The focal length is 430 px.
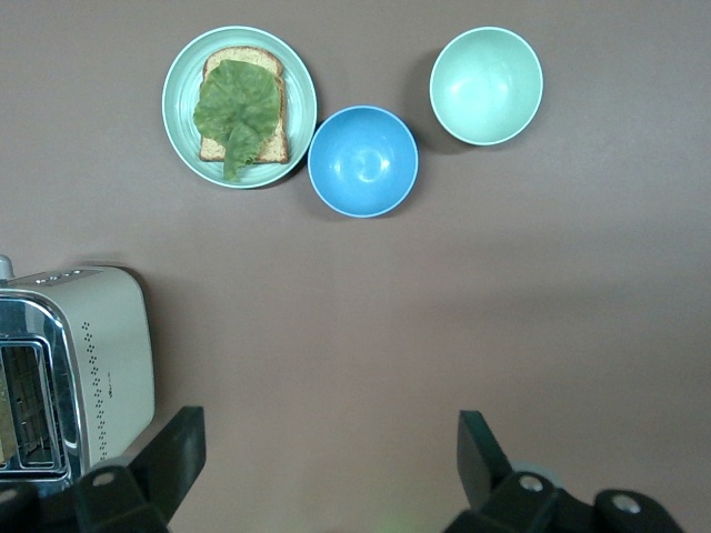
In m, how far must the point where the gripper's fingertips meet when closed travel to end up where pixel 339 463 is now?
0.54

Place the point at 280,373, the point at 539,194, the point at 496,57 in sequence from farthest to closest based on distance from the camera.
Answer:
the point at 280,373 → the point at 539,194 → the point at 496,57

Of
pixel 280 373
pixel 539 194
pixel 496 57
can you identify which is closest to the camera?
pixel 496 57

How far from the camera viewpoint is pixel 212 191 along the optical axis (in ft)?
1.93

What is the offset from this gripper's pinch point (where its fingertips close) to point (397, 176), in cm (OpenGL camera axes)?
(5.9, 18.5, -39.0)

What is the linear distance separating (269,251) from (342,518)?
43.0cm

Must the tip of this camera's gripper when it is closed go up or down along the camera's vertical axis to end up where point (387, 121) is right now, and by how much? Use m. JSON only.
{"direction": "up", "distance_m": 0.247}

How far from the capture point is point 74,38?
555mm

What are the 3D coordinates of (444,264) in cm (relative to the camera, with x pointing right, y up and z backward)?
(12.0, 0.9, -60.1)

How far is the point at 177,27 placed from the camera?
1.813 ft

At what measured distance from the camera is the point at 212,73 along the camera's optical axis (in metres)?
0.54

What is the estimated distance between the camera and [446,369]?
62.5 cm

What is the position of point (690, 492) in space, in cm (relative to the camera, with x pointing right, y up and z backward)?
(50.5, -33.7, -65.3)

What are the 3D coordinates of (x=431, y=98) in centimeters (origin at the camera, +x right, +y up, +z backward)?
(8.7, 20.7, -51.3)

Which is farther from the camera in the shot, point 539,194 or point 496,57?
point 539,194

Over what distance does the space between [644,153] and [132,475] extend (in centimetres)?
67.3

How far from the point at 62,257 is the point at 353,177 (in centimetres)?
42.6

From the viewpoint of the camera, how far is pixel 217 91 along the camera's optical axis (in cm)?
53.3

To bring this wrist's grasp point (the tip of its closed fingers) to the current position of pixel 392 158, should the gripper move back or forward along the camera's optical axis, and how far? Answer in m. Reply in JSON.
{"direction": "forward", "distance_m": 0.394}

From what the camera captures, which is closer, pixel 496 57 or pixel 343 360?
pixel 496 57

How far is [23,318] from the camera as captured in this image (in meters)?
0.43

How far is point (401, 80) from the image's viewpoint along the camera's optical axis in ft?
1.84

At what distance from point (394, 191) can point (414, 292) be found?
0.15m

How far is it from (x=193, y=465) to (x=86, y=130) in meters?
0.59

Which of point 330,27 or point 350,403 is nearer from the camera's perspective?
point 330,27

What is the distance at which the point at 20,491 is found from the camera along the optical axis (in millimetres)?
99

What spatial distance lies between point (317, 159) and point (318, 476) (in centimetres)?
47.1
